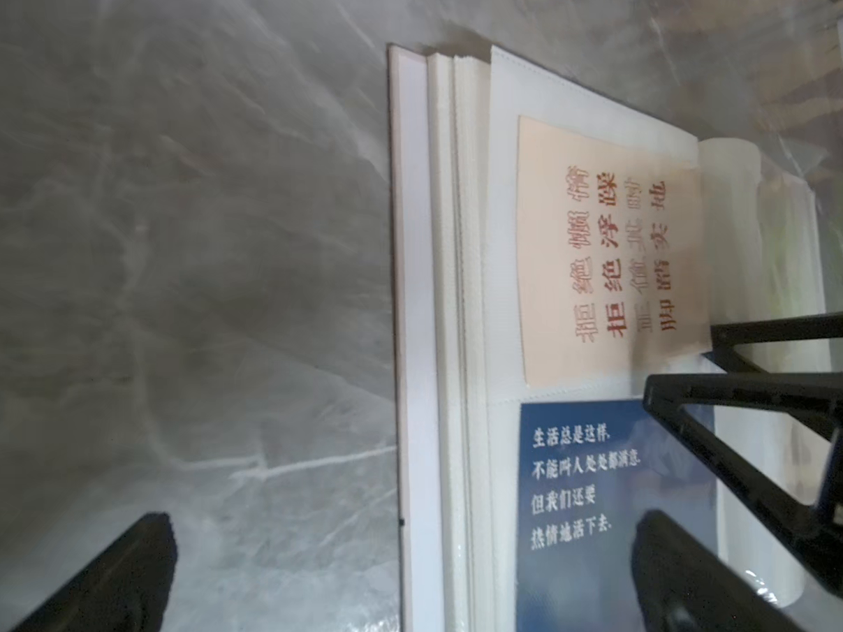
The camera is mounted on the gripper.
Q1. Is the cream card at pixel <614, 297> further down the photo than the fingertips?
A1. No

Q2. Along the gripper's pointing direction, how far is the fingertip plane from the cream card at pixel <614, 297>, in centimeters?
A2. Approx. 12.6 cm

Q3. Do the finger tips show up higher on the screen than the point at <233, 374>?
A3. No

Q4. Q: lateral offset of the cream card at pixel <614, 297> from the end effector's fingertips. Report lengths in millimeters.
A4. 99 mm to the right

